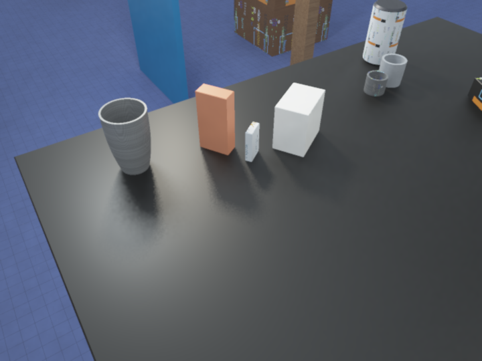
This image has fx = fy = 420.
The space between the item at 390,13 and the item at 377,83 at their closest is 84 mm.
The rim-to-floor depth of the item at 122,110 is 99 mm.
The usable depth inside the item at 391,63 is 45 mm.
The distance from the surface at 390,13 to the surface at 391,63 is 96 mm.
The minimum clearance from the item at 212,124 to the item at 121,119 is 76 mm.
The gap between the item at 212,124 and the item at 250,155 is 29 mm.
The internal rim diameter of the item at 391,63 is 39 mm.
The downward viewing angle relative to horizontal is 43 degrees.
